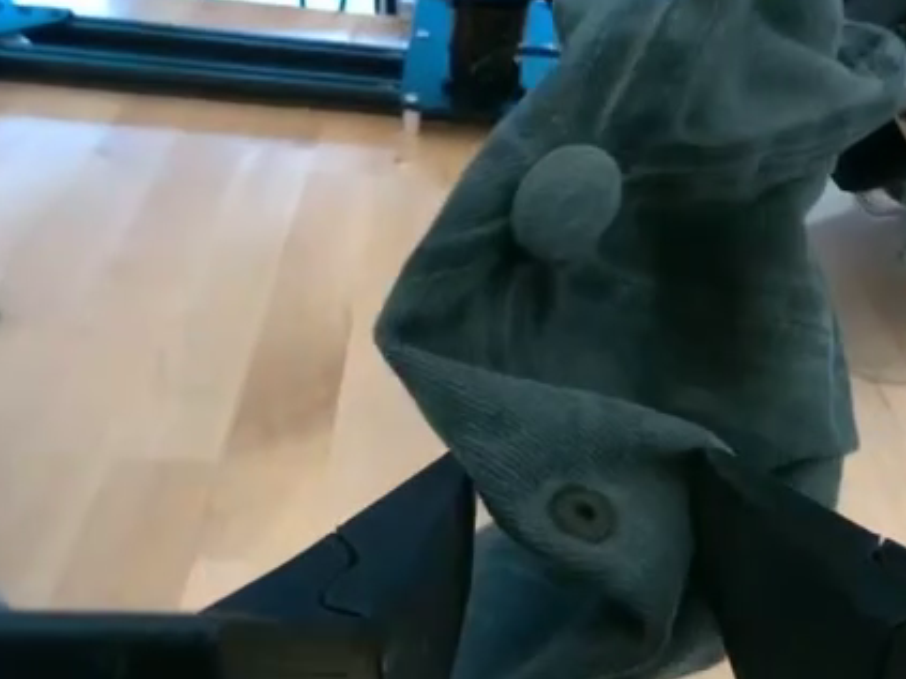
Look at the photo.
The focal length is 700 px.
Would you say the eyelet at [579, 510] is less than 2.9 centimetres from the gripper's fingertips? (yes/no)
Yes
